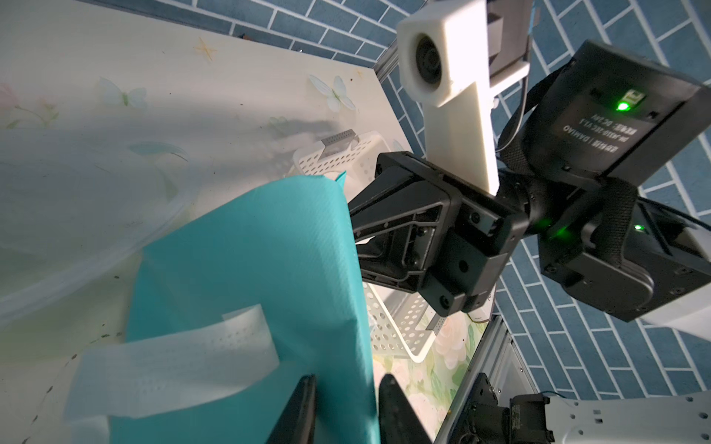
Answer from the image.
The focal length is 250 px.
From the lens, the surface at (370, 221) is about 13 cm away.
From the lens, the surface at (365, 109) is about 59 cm away.
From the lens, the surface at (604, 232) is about 15 cm away.
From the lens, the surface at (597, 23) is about 45 cm away.
